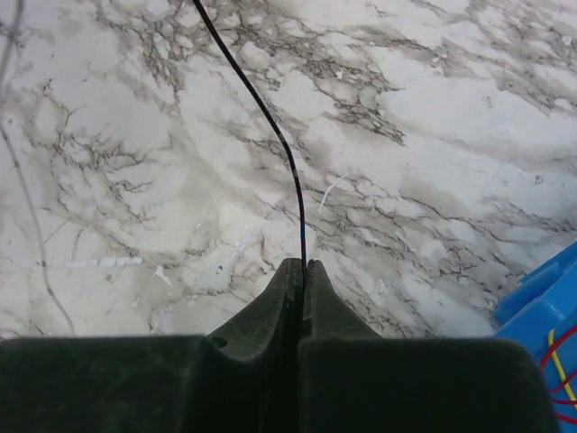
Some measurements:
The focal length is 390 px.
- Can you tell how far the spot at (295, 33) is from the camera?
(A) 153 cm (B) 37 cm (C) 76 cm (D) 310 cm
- (B) 37 cm
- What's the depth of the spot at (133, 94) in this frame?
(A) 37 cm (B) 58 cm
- (A) 37 cm
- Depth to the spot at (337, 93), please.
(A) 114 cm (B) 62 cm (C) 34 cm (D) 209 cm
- (C) 34 cm
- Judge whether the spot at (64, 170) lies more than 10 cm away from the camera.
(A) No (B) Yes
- (B) Yes
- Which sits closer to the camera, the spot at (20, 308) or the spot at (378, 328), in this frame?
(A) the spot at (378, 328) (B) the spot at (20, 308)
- (A) the spot at (378, 328)
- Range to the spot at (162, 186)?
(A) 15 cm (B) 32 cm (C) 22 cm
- (B) 32 cm
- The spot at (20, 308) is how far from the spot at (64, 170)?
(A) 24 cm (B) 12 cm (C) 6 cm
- (B) 12 cm
